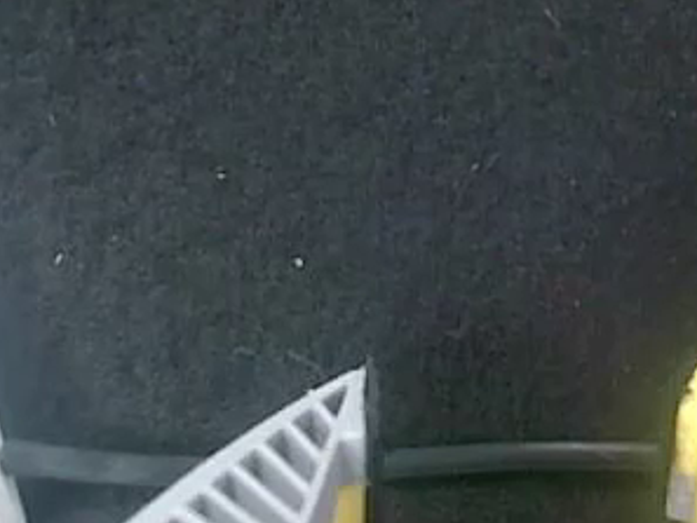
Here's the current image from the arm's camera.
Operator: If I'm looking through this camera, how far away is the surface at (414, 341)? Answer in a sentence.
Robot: The camera is 17.4 centimeters from the surface at (414, 341).
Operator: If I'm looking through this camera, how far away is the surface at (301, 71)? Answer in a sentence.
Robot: The camera is 18.7 centimeters from the surface at (301, 71).
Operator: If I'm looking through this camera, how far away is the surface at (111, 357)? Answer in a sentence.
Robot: The camera is 17.2 centimeters from the surface at (111, 357).
